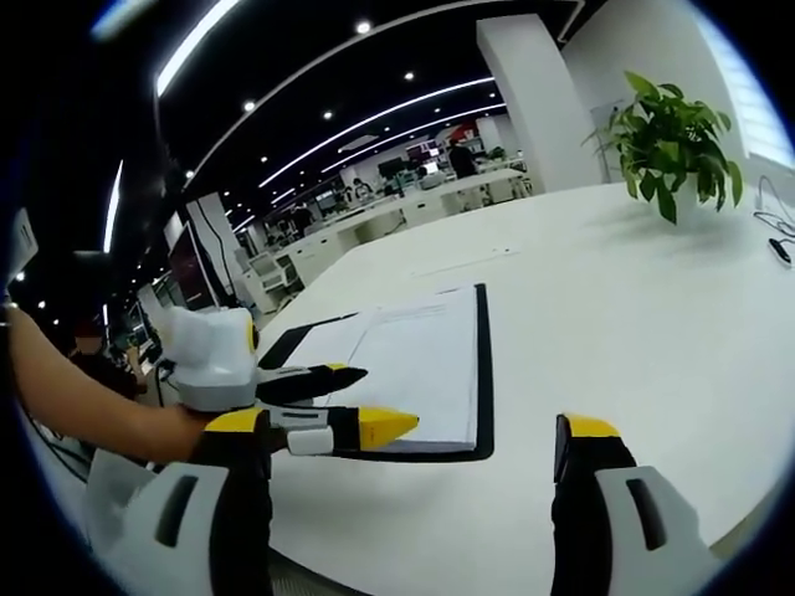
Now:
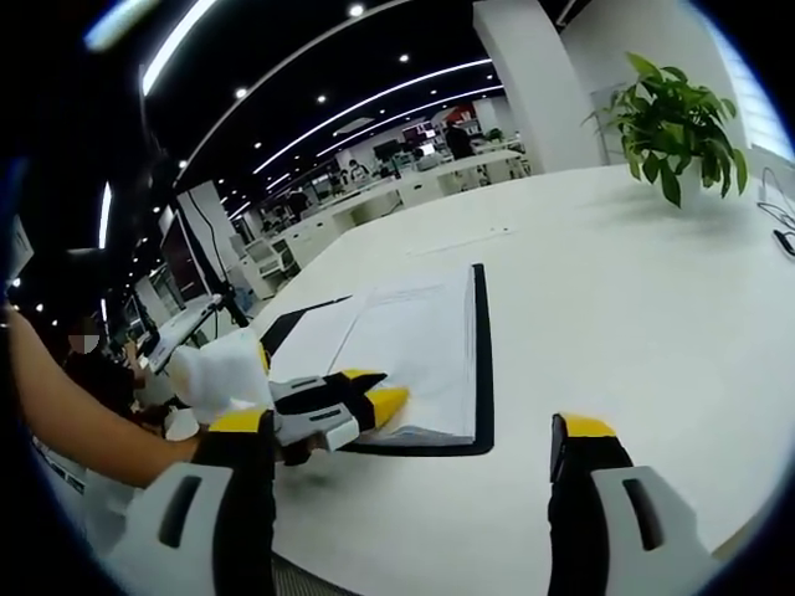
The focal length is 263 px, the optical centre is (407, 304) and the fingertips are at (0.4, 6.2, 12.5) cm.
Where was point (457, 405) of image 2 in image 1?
[460, 416]
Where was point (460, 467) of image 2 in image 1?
[461, 471]
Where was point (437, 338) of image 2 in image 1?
[441, 354]
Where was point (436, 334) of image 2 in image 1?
[440, 350]
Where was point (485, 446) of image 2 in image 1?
[485, 452]
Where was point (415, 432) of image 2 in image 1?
[419, 440]
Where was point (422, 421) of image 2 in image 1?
[425, 431]
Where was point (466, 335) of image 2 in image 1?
[468, 351]
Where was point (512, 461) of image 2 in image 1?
[511, 465]
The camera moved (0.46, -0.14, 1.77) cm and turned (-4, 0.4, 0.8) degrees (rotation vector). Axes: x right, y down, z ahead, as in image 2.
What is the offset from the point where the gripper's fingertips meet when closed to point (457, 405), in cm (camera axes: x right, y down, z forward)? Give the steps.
Same point in image 1: (460, 416)
Lens distortion: too large to triangulate
Depth by eye ≈ 21.0 cm
Right of the camera ≈ 4.3 cm
Down from the camera ≈ 8.6 cm
Offset = (right, down, depth) - fingertips = (4.3, 8.6, 21.0) - (0.4, 6.2, 12.5) = (3.9, 2.4, 8.5) cm
Between the fingers? no
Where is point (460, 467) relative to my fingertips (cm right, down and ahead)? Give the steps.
Same point in image 1: (461, 471)
Lens distortion: too large to triangulate
Depth by eye ≈ 17.2 cm
Right of the camera ≈ 4.0 cm
Down from the camera ≈ 12.6 cm
Offset = (right, down, depth) - fingertips = (4.0, 12.6, 17.2) - (0.4, 6.2, 12.5) = (3.6, 6.4, 4.7) cm
Between the fingers? no
